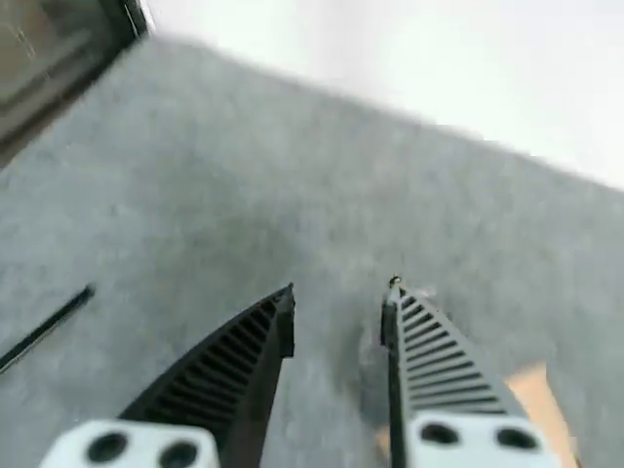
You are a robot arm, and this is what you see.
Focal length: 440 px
Please tell me the depth of the spot at pixel (445, 133) as seen from the camera.
[a] 28.6cm
[b] 44.0cm
[c] 103.6cm
[d] 67.5cm
[a] 28.6cm
Which one is closer up, the spot at pixel (552, 97) or the spot at pixel (20, 160)?
[a] the spot at pixel (20, 160)
[b] the spot at pixel (552, 97)
[b] the spot at pixel (552, 97)
How far away does the spot at pixel (487, 415) sit from the point where this was shot?
[a] 3.3cm
[b] 5.1cm
[c] 7.8cm
[d] 12.1cm
[c] 7.8cm
Is the spot at pixel (240, 249) less than 20cm from the camera?
[a] Yes
[b] No
[b] No
What distance separates the spot at pixel (552, 97) from the spot at pixel (477, 424)?
[a] 24.4cm
[b] 12.1cm
[a] 24.4cm
What's the depth to the spot at pixel (533, 350)?
[a] 59.1cm
[b] 21.5cm
[c] 35.7cm
[b] 21.5cm
